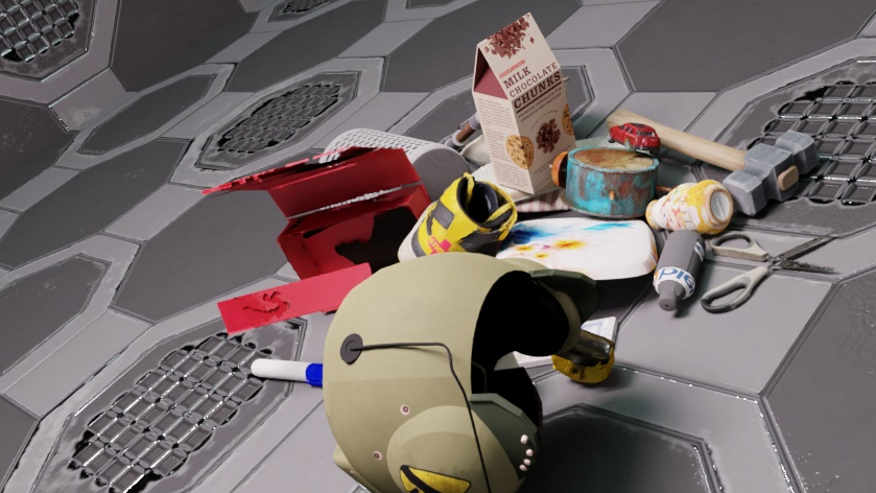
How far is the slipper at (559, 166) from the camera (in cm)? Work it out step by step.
Edges: (510, 194), (664, 186)
True size parallel to the image plane ≈ 21.2 cm
Size in pixels = √((664 - 510)² + (194 - 186)²) = 154 px
Focal length ≈ 960 px
Distance = focal length · true size / size in pixels = 960 · 21.2 / 154 = 132.2 cm
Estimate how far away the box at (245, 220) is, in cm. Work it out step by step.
Edges: (351, 73), (139, 315)
True size parallel to the image plane ≈ 40.1 cm
Size in pixels = √((351 - 139)² + (315 - 73)²) = 322 px
Distance = focal length · true size / size in pixels = 960 · 40.1 / 322 = 119.6 cm
